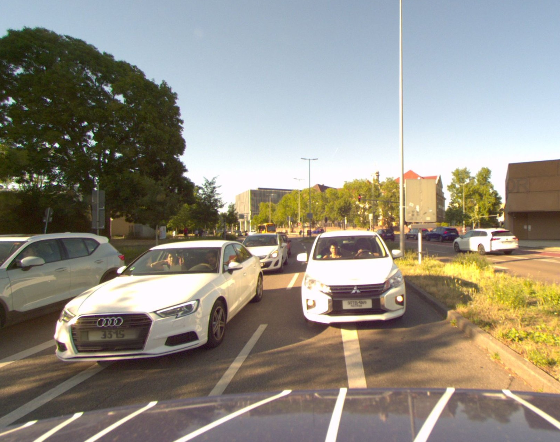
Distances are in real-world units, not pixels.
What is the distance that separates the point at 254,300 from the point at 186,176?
33495mm

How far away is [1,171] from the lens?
11.9 meters

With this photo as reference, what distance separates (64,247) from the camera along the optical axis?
7014 millimetres

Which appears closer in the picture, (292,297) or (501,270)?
(292,297)

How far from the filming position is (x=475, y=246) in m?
15.8

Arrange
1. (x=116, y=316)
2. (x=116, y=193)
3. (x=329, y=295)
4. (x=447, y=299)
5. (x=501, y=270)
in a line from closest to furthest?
(x=116, y=316) < (x=329, y=295) < (x=447, y=299) < (x=501, y=270) < (x=116, y=193)

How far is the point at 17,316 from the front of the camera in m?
5.78

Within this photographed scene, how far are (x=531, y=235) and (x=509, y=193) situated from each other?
5844 millimetres

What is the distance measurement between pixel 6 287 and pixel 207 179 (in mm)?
30061

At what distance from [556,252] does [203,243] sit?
26929 mm

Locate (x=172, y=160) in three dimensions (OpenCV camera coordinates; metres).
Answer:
(-9.59, -5.65, 32.74)

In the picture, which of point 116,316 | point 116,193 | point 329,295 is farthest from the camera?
point 116,193

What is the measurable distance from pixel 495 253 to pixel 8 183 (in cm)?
2028

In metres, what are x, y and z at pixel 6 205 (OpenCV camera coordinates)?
(-8.92, -0.50, 12.87)

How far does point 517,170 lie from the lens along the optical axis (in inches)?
1039

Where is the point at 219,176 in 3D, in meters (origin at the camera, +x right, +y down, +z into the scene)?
(-5.78, -4.58, 35.02)

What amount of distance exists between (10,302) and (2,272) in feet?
1.56

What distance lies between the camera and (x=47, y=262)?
6668mm

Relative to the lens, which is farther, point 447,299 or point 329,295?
point 447,299

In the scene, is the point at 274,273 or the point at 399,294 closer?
the point at 399,294

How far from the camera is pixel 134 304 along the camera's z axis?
165 inches

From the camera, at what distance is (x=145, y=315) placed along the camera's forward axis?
394cm

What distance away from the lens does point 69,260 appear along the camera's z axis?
25.0ft
